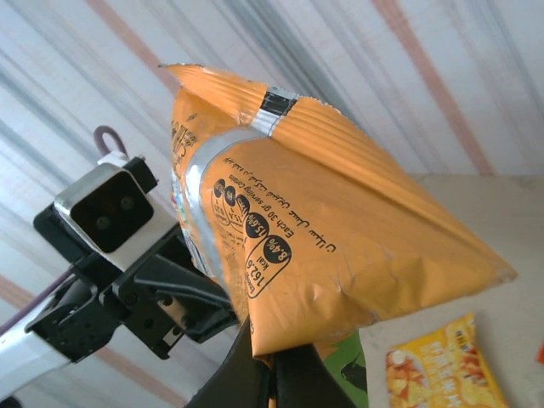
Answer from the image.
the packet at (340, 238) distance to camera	3.1 inches
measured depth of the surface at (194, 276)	7.5 inches
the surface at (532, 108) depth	19.5 inches
